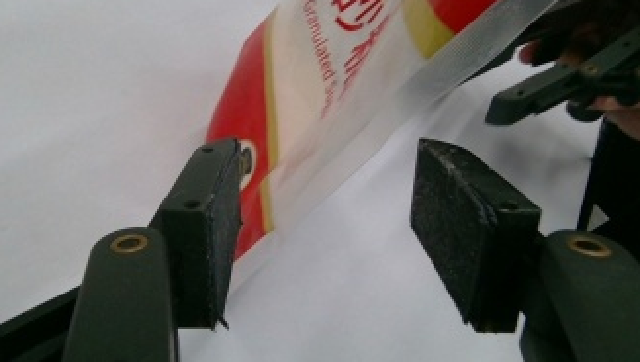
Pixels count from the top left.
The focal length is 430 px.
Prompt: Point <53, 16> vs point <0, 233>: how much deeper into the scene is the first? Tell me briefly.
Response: Roughly 0.049 m farther from the camera.

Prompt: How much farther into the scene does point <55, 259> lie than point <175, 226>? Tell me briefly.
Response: Point <55, 259> sits 0.078 m further back.

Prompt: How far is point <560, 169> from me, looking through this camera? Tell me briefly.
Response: About 0.390 m from the camera.

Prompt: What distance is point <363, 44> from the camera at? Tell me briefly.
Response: That's 0.134 m.

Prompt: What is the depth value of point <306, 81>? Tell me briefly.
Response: That's 0.151 m.

